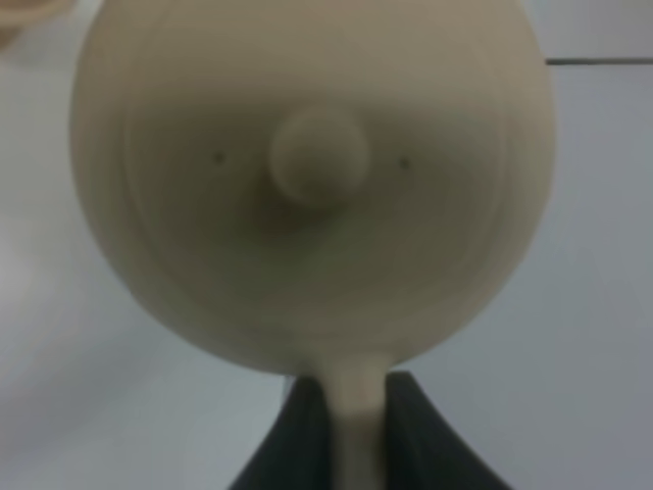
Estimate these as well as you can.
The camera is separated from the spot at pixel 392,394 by 10.4 centimeters.
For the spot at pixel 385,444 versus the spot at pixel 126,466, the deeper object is the spot at pixel 126,466.
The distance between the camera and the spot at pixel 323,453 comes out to 9.6 centimeters.
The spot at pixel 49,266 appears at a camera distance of 18.4 centimeters.
